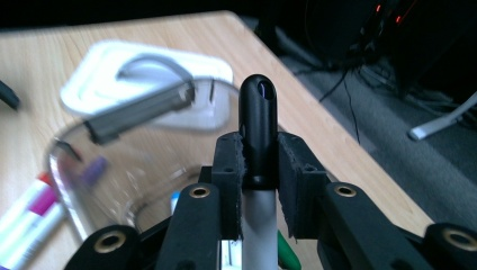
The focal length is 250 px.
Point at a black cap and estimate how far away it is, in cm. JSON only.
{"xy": [258, 123], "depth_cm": 10.8}
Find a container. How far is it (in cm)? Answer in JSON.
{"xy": [113, 169], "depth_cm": 23.1}
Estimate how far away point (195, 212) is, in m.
0.062
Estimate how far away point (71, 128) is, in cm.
17.7
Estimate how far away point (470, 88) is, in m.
1.658
